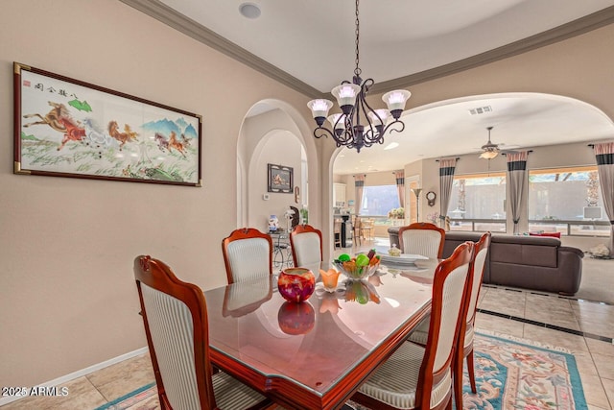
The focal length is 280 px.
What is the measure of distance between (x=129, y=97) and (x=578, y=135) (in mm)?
8744

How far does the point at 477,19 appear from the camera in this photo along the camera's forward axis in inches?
94.4

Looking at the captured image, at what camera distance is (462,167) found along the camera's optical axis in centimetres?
878

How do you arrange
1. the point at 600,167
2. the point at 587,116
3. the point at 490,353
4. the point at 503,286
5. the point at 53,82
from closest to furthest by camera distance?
the point at 53,82
the point at 490,353
the point at 503,286
the point at 587,116
the point at 600,167

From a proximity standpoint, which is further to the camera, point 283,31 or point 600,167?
point 600,167

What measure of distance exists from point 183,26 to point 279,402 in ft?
9.44

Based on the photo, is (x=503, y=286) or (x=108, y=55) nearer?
(x=108, y=55)

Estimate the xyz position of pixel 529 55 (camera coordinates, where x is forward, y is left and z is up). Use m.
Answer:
(2.75, -2.16, 1.46)

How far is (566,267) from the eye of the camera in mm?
3672

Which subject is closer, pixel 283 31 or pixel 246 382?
pixel 246 382

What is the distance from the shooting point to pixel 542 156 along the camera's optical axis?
759cm

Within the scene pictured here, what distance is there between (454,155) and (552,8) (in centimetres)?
703

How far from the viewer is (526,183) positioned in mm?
7762

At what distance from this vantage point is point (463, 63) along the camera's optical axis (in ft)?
10.1

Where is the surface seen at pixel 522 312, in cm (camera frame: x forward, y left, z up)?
(313, -239, -119)

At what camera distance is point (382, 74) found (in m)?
3.40

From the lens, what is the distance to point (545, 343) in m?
2.43

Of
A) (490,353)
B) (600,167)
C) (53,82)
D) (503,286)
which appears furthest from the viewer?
(600,167)

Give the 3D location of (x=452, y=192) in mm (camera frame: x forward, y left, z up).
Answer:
(9031, -4653, 399)

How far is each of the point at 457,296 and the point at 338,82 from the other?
3.17 m

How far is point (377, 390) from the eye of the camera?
1141 mm

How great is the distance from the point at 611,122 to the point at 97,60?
13.6 ft

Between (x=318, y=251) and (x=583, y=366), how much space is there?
2.15 meters
